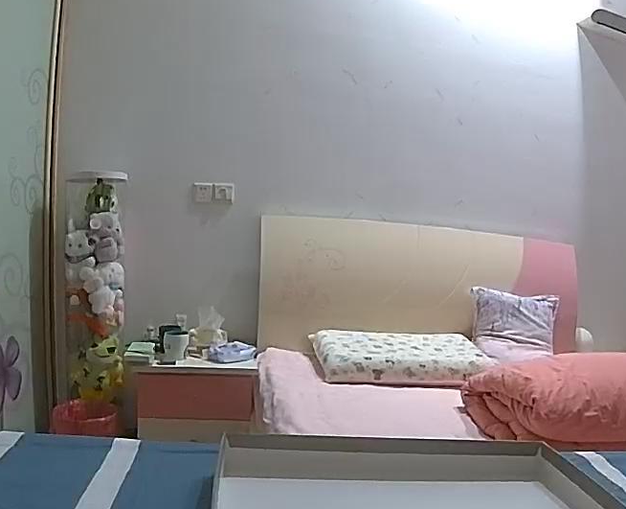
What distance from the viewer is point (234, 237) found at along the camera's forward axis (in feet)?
7.970

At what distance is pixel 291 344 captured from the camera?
93.52 inches

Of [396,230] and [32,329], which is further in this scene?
[396,230]

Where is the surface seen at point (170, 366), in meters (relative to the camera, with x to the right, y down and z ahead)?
(-0.513, 0.400, 2.058)

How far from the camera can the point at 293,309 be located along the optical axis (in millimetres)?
2385

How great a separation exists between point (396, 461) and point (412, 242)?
2.000 meters

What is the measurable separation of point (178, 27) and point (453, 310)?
167.5 cm

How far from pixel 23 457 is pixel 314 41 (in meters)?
2.299

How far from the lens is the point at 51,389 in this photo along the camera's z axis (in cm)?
221.8

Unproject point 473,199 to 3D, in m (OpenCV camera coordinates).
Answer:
(0.717, -0.263, 2.575)

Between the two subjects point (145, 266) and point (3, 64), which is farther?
point (145, 266)

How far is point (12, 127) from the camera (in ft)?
6.063

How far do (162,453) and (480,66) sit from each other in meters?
2.500

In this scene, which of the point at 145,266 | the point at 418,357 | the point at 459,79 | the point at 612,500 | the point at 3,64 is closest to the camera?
the point at 612,500

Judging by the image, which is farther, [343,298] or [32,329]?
[343,298]

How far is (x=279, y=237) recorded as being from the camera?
2400mm

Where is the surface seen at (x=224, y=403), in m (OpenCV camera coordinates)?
(-0.319, 0.536, 2.071)

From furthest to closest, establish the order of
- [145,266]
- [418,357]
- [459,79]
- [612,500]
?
[459,79]
[145,266]
[418,357]
[612,500]

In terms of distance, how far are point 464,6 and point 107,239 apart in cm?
192.4

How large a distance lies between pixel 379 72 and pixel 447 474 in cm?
224.0

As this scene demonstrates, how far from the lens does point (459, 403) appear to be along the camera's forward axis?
1.850 metres

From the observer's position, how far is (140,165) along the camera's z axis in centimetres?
236.8

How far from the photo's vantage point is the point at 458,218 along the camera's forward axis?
8.424 ft
